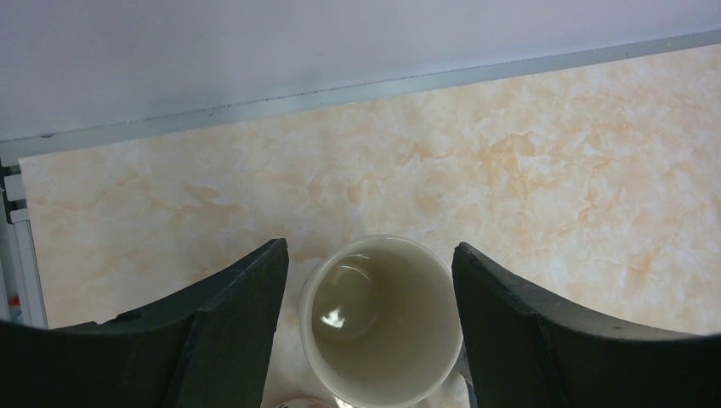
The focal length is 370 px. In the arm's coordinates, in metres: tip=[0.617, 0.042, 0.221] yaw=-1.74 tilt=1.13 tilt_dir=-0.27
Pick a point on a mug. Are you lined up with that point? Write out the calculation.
Mug: at (382, 337)
Spot straight below the gripper: (343, 264)
Offset right in the image ~ 0.046 m
Offset up in the image ~ -0.050 m
Image right, in the arm's axes = (cos(yaw), sin(yaw)) = (cos(-1.74), sin(-1.74)) = (-0.168, -0.986)
Image up, in the arm's axes = (-sin(yaw), cos(yaw)) = (0.986, -0.168)
Move = offset right * image right + offset up * image up = 0.046 * (-0.168, -0.986) + (-0.050) * (0.986, -0.168) = (-0.057, -0.037) m
Goal = tip + move = (0.617, 0.042) + (-0.057, -0.037) = (0.560, 0.005) m
Distance to move = sqrt((-0.057)**2 + (-0.037)**2) = 0.068 m
Lined up (within 0.02 m)? 0.068 >= 0.02, so no
